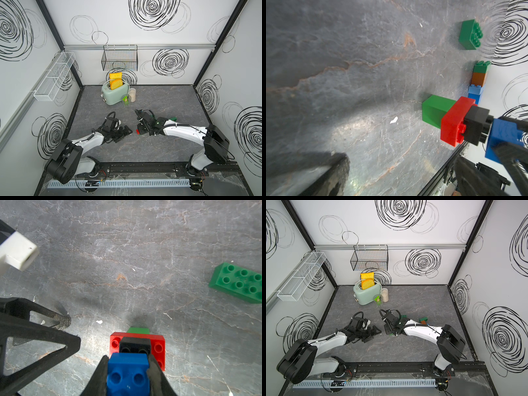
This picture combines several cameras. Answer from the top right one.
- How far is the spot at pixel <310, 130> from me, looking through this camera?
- 0.073 metres
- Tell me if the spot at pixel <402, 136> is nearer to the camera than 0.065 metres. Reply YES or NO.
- NO
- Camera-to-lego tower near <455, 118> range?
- 0.125 metres
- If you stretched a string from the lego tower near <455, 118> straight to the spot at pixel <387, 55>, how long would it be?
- 0.099 metres
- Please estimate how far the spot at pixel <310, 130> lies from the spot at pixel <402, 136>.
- 0.102 metres
